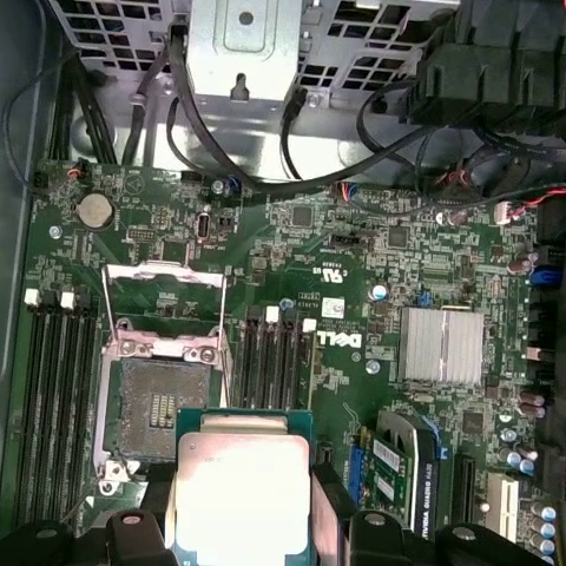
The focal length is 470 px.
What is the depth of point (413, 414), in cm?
27.3
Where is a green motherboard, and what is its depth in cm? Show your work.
Pixel: (357, 315)
Edge pixels: (16, 346), (523, 385)
Size in the image = √((523 − 16)² + (385 − 346)²) = 508 px
Physical size ≈ 29.9 cm
Distance from the camera = focal length × physical size ÷ size in the image = 470 × 29.9 ÷ 508 = 27.7 cm
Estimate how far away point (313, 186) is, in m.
0.274
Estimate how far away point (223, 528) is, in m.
0.148
